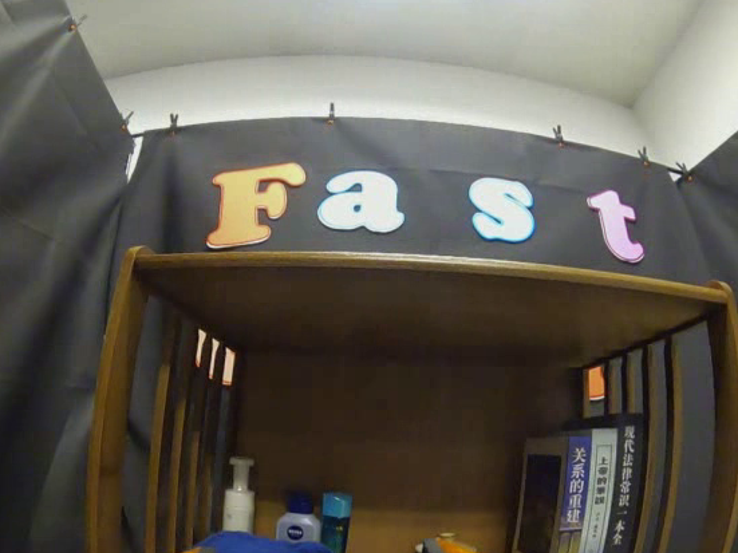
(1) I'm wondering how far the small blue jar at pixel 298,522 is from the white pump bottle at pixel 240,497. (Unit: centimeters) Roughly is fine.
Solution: 9cm
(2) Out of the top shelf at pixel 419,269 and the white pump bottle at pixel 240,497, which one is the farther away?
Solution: the white pump bottle
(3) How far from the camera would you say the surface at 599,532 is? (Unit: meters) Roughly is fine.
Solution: 0.36m
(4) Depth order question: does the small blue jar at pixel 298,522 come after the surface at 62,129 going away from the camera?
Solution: no
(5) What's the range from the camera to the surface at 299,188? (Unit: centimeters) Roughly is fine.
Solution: 131cm
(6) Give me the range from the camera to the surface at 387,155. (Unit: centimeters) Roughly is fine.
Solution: 137cm
